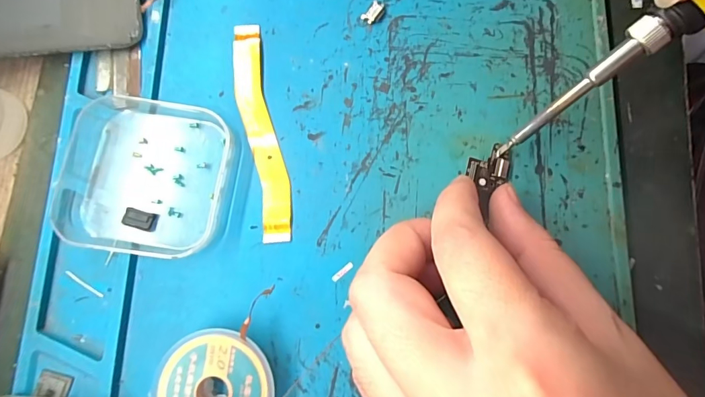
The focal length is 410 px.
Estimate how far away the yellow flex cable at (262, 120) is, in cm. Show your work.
Edge pixels: (240, 26), (282, 242)
Real span ~ 9.9 cm
Span in pixels = sqrt((282 - 240)**2 + (242 - 26)**2) = 220 px
Depth = focal length * real span / span in pixels = 410 * 9.9 / 220 = 18.4 cm
